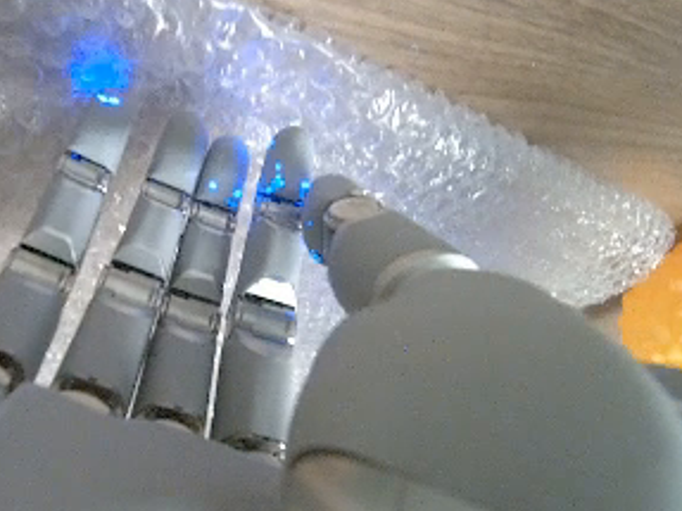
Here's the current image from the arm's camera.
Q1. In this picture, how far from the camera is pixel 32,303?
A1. 3.5 in

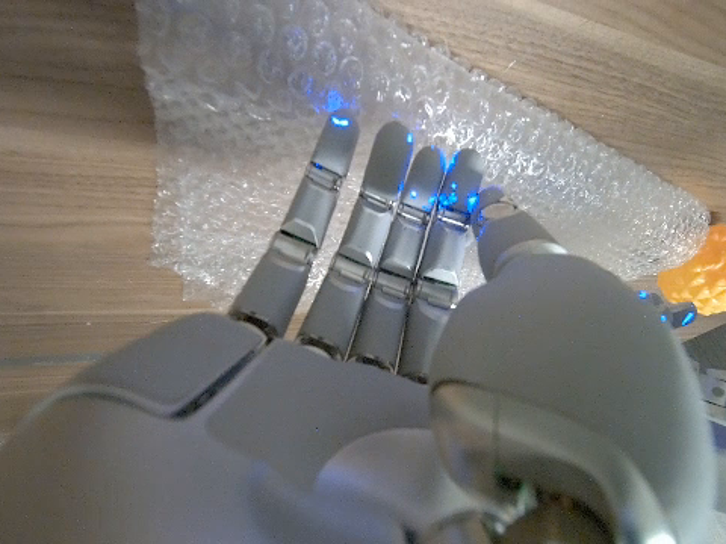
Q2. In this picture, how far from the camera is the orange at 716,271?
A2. 11.7 in

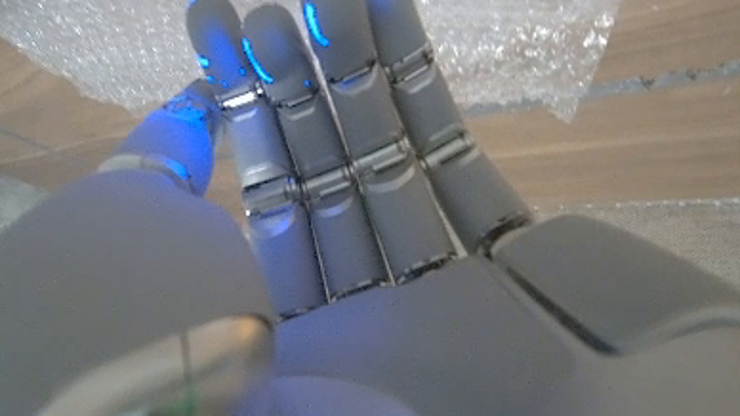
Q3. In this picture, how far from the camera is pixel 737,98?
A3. 13.1 in

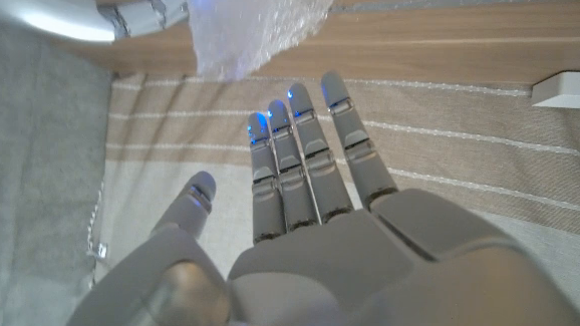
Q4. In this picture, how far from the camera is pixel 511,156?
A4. 22.4 in

